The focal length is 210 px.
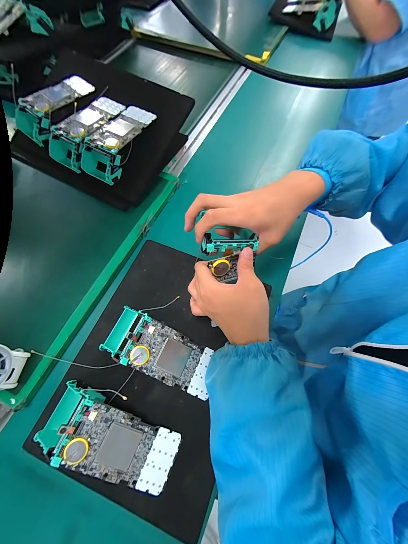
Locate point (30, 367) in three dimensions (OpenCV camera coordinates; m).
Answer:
(-0.256, 0.140, 0.302)

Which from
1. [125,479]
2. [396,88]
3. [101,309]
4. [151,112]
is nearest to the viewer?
[125,479]

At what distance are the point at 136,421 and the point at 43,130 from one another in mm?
559

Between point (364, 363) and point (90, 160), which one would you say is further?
point (90, 160)

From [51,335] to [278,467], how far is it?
34.0 centimetres

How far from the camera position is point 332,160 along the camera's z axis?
0.252 m

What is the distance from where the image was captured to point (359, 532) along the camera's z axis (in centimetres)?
15.8

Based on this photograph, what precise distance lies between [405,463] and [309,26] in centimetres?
128.3

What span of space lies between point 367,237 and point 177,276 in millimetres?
532

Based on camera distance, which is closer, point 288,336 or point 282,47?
point 288,336

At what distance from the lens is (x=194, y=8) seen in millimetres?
995

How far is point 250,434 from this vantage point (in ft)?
0.645

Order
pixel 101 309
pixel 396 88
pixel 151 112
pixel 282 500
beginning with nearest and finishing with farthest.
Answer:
pixel 282 500, pixel 101 309, pixel 151 112, pixel 396 88

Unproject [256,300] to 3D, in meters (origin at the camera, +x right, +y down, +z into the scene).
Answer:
(0.056, 0.031, 0.219)

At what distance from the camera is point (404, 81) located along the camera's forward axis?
83.6 centimetres

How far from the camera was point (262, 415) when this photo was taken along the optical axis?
189mm

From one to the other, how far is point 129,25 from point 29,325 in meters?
1.042

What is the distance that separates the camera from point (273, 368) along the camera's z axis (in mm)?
200

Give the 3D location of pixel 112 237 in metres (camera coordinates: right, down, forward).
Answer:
(-0.174, -0.065, 0.388)

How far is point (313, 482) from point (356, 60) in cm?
132.3

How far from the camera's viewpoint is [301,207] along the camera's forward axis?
0.247m

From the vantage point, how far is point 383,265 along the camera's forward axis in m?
0.249

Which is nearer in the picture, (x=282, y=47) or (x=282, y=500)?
(x=282, y=500)
